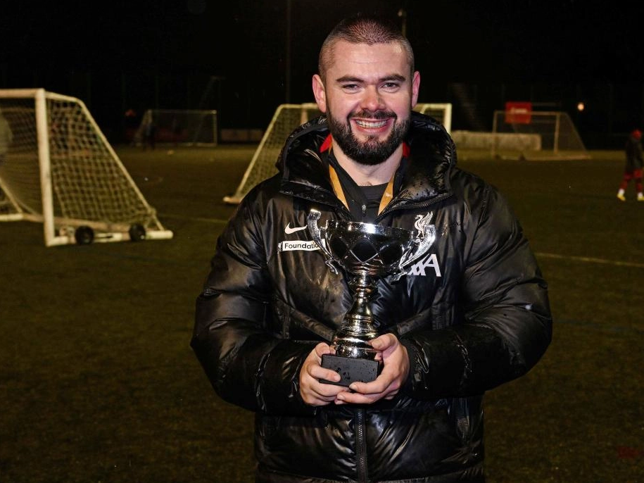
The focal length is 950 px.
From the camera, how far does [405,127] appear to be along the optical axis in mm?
2218

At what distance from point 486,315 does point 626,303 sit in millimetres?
6658

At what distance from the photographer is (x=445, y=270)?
224 cm

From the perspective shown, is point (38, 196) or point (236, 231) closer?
point (236, 231)

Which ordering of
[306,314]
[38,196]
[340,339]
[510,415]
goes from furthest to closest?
[38,196] → [510,415] → [306,314] → [340,339]

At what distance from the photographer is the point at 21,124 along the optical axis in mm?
27461

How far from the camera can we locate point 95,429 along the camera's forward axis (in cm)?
516

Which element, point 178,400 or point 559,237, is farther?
point 559,237

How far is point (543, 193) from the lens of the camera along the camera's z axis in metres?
20.4

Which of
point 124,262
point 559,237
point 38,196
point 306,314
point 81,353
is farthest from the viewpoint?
point 38,196

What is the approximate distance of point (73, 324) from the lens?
25.0 ft

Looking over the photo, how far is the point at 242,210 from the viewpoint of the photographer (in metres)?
2.35

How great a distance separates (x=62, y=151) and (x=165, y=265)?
4972mm

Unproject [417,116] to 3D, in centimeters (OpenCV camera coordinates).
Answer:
(24, -32, 242)

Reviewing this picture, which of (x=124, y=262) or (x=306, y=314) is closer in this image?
(x=306, y=314)

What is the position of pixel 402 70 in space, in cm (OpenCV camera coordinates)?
(18, -39, 217)

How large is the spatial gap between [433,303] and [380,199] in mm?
288

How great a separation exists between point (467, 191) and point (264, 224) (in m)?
0.50

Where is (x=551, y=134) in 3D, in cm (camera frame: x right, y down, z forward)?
(993, -462, 4070)

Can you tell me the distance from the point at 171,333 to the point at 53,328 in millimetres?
928

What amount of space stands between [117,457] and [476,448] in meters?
2.88

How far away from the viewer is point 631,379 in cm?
602

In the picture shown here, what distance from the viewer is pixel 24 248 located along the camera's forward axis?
11.9m
